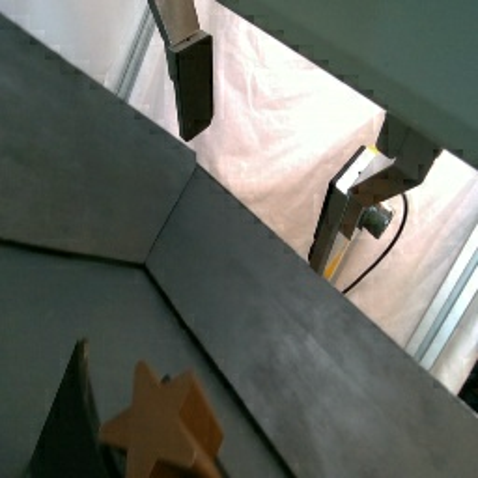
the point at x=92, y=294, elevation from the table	0.000 m
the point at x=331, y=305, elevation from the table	0.130 m
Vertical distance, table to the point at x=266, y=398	0.026 m
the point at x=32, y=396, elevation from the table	0.000 m
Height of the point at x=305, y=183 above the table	0.237 m
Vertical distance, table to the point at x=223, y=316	0.041 m
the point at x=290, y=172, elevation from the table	0.237 m
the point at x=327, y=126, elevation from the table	0.336 m
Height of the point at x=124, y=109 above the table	0.153 m
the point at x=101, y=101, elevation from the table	0.145 m
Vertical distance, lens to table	0.192 m
